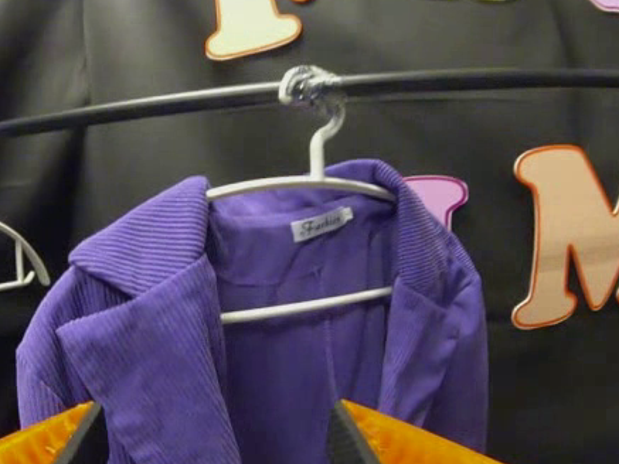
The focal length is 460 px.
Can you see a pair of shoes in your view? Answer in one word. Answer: No
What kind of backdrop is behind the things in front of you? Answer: There is a dark, black sheet-like backdrop with colourful letter cutouts on it.
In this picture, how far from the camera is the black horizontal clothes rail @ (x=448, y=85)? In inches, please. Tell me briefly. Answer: The distance between the lens and the black horizontal clothes rail @ (x=448, y=85) is 11.6 in.
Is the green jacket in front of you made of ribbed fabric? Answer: The jacket is ribbed, but it is purple rather than green.
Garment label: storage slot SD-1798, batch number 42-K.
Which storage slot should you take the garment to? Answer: Slot SD-1798
